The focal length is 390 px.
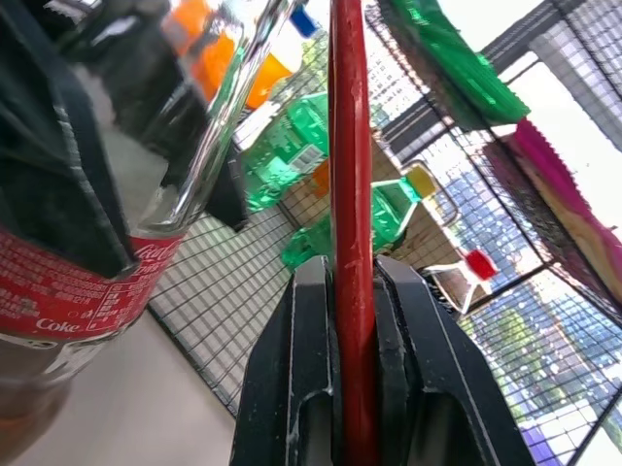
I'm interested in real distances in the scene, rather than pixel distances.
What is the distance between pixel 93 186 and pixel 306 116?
0.278 meters

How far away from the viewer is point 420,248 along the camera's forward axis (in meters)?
0.474

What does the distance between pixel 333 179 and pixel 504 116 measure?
0.577 feet

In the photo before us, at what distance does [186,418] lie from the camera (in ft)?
0.631

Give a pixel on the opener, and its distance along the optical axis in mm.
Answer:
(349, 195), 66 mm

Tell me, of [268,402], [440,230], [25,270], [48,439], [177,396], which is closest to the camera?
[268,402]

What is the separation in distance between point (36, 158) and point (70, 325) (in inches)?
2.02

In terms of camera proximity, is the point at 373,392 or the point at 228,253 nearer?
the point at 373,392

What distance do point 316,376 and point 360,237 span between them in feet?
0.077

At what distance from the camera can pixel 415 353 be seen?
0.061 meters

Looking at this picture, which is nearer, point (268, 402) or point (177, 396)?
point (268, 402)

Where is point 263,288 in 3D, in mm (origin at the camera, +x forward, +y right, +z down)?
(320, -37, 47)

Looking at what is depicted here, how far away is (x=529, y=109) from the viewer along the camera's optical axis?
20.0 centimetres

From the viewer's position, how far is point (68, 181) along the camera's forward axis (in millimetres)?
64

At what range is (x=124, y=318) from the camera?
109 mm

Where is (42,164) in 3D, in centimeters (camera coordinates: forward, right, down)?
(6.2, -4.3, -1.1)

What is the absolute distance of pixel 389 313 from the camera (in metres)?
0.069

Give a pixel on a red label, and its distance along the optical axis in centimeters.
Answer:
[67, 290], 8.6 centimeters

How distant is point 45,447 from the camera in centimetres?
14.0
